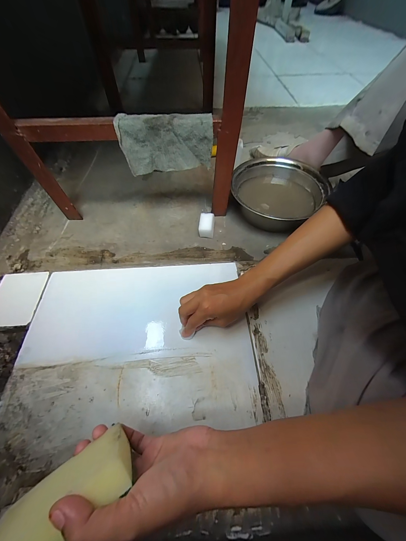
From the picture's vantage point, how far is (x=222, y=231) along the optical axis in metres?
0.51

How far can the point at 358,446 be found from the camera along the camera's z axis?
0.17 metres

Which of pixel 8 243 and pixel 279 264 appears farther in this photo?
pixel 8 243

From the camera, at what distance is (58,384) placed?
1.063ft

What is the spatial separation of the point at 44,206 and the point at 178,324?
1.704 ft

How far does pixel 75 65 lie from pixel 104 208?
0.59 meters

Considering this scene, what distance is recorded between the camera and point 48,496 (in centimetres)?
15.8

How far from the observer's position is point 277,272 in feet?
1.06

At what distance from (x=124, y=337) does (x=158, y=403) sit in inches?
4.87

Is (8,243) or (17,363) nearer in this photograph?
(17,363)

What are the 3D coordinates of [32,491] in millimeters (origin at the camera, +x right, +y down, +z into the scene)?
(-146, 189, 177)

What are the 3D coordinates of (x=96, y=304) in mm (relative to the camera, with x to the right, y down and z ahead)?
(-209, 67, 408)

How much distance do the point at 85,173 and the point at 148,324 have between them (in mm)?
526

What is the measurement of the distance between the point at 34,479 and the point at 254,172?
69.6 centimetres

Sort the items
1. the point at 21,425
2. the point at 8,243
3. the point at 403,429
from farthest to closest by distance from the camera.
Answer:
the point at 8,243 → the point at 21,425 → the point at 403,429

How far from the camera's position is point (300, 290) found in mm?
417

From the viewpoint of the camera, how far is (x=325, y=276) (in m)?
0.43

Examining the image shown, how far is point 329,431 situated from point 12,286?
56.0 cm

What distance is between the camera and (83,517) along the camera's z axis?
0.14 metres

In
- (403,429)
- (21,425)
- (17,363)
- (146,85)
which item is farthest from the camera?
(146,85)

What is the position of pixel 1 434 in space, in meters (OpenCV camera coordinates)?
(-0.282, 0.230, 0.289)

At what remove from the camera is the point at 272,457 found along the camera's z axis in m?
0.17

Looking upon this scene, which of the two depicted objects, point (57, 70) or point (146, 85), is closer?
point (57, 70)
